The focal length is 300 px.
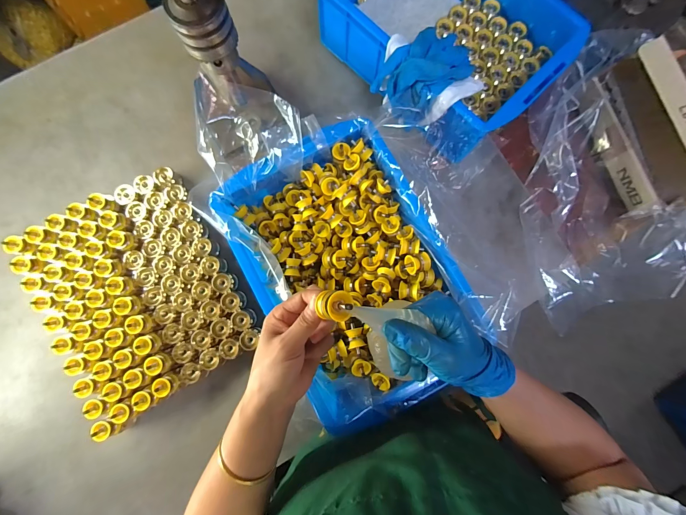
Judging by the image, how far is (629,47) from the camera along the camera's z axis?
1.464ft

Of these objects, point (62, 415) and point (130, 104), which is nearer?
point (62, 415)

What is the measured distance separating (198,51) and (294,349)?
28.6cm

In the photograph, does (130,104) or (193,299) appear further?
(130,104)

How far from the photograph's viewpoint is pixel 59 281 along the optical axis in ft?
1.40

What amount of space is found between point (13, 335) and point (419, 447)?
604mm

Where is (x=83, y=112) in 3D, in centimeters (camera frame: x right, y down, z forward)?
(-43.4, -24.2, 49.5)

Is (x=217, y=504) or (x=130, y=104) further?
(x=130, y=104)

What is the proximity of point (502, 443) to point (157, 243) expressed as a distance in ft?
1.69

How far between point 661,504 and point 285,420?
0.995 feet

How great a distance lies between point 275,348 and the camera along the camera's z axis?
260mm

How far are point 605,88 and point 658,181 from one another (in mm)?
171

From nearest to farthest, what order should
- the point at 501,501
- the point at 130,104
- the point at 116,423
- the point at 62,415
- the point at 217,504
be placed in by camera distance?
the point at 501,501 → the point at 217,504 → the point at 116,423 → the point at 62,415 → the point at 130,104

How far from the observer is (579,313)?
1.619 feet

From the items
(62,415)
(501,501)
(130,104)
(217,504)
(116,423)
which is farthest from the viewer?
(130,104)

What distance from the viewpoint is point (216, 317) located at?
449 millimetres

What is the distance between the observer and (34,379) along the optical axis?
0.45 meters

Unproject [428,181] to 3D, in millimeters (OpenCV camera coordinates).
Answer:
(131, -118, 457)

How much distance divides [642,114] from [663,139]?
5.5 cm

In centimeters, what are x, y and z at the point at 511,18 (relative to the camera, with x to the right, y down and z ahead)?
(27.7, -39.2, 48.6)

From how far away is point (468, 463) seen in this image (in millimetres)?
253

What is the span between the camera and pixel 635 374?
1.01 m

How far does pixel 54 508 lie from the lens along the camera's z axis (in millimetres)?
432
